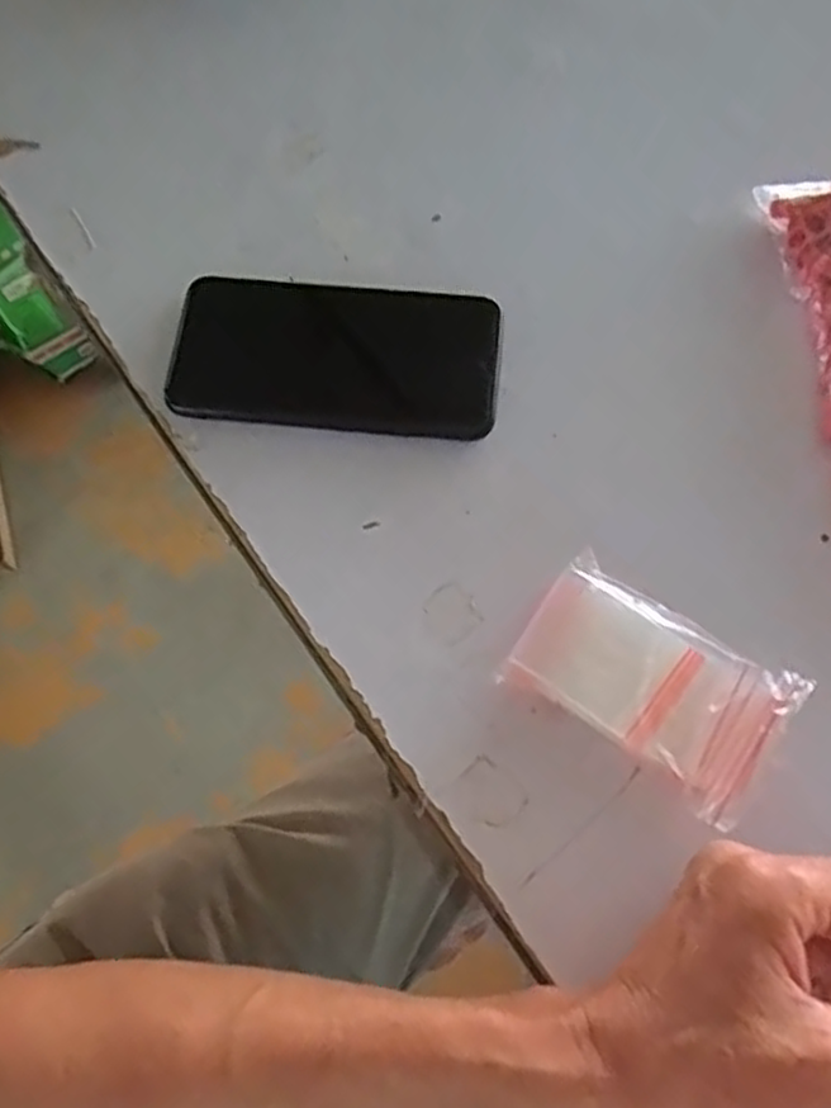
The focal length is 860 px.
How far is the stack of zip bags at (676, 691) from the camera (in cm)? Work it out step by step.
Edge pixels: (529, 620), (765, 757)
Actual size parallel to the image plane ≈ 11.5 cm
Size in pixels = sqrt((765 - 529)^2 + (757 - 620)^2) = 273 px
Distance = focal length * actual size / size in pixels = 860 * 11.5 / 273 = 36.2 cm
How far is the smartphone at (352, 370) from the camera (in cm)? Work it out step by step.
Edge pixels: (174, 345), (498, 370)
Actual size parallel to the image plane ≈ 15.9 cm
Size in pixels = sqrt((498 - 174)^2 + (370 - 345)^2) = 325 px
Distance = focal length * actual size / size in pixels = 860 * 15.9 / 325 = 42.1 cm
